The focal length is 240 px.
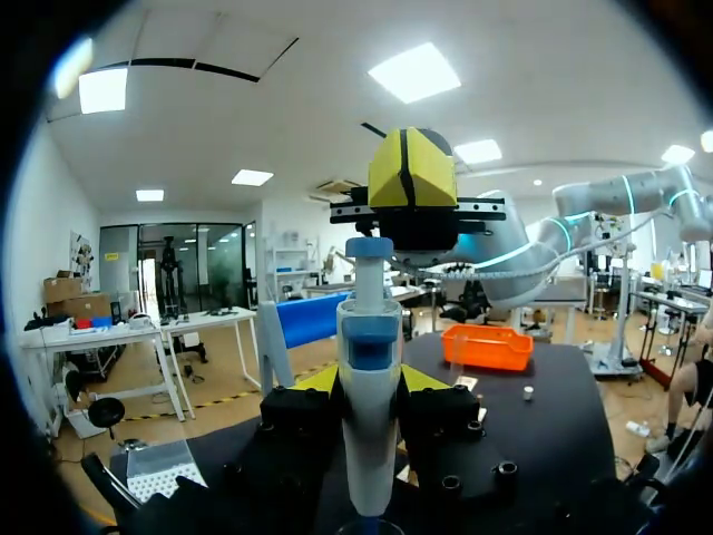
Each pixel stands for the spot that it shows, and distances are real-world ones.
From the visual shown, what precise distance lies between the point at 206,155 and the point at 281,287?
2.949 meters

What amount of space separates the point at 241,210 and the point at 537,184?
660.9cm

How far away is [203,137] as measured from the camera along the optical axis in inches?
72.35

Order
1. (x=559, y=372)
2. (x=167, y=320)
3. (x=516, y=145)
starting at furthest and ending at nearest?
(x=516, y=145)
(x=167, y=320)
(x=559, y=372)

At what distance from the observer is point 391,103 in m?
1.829

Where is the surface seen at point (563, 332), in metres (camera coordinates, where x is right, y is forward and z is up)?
(2.848, 2.530, -0.783)

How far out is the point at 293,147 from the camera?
2.610m

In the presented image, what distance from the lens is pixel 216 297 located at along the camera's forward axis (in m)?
4.846

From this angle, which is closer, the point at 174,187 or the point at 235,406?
the point at 235,406

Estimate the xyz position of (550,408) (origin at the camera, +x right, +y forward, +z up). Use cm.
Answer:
(40.2, 34.5, -28.5)

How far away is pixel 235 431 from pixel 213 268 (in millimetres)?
5667

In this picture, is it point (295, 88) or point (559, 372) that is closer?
point (559, 372)

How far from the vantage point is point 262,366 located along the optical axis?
339mm

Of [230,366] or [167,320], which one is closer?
[167,320]

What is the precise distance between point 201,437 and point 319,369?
2147 millimetres

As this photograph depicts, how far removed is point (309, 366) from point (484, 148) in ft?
11.493

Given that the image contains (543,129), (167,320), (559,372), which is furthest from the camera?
(543,129)

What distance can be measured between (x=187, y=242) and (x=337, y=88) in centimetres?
485.0

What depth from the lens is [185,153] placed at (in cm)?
201.0

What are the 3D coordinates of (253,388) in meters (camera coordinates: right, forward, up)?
(-1.062, 1.838, -1.010)

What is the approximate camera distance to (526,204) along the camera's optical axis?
4.174m

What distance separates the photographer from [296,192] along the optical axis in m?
4.411

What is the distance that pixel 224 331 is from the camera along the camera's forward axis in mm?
3605
